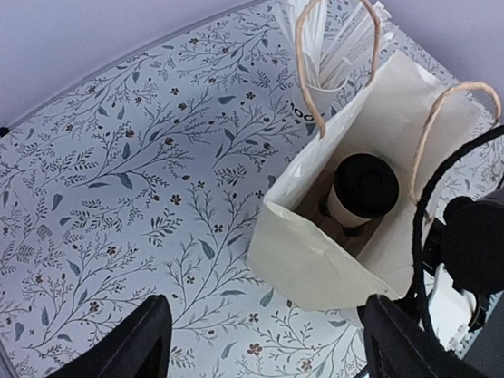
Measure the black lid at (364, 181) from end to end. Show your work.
Physical span ≈ 8.3 cm
Edges: (351, 156), (381, 215)
Apparent span = √((381 - 351)² + (215 - 156)²) = 66 px
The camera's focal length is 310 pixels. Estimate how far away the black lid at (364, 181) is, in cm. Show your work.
Depth = focal length × physical span / apparent span = 310 × 8.3 / 66 = 39.0 cm
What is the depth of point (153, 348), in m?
0.078
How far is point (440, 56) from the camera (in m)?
0.748
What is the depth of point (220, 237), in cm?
43.9
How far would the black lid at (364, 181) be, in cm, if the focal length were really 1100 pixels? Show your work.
Depth = focal length × physical span / apparent span = 1100 × 8.3 / 66 = 138.3 cm
